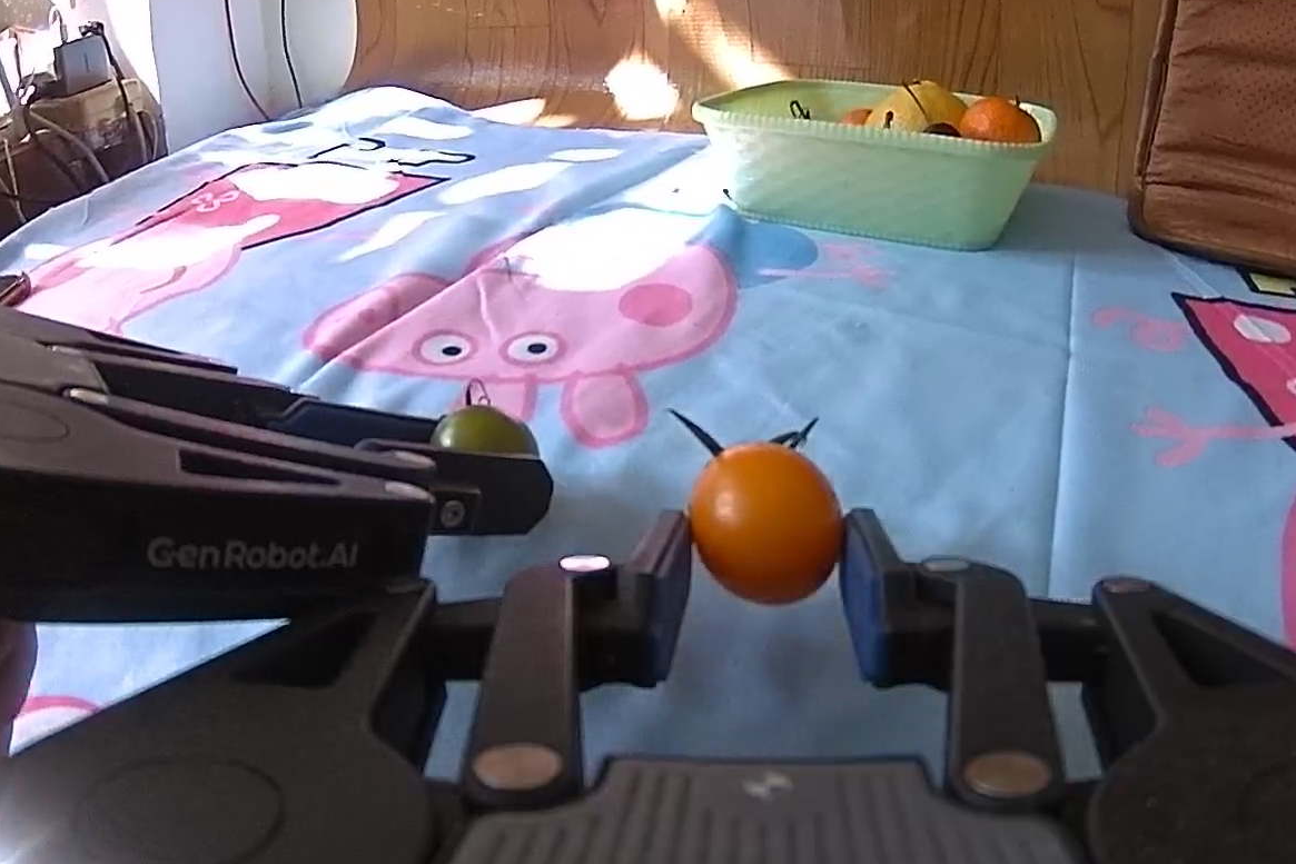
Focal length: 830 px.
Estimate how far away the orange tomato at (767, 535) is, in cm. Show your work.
Physical span ≈ 2.9 cm
Opposite edges: (754, 441), (778, 605)
Apparent span = √((778 − 754)² + (605 − 441)²) = 166 px
Depth = focal length × physical span / apparent span = 830 × 2.9 / 166 = 14.5 cm
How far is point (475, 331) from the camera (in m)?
0.295
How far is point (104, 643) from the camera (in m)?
0.147
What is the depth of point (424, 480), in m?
0.139
